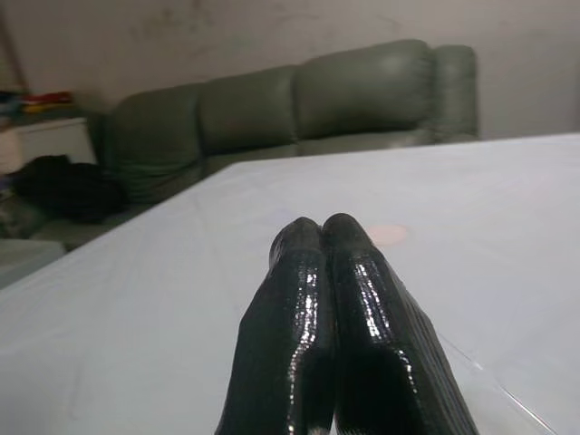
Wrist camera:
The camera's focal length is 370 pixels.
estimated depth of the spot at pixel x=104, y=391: 220 mm
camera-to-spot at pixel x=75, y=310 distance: 319 mm
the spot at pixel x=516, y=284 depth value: 248 mm
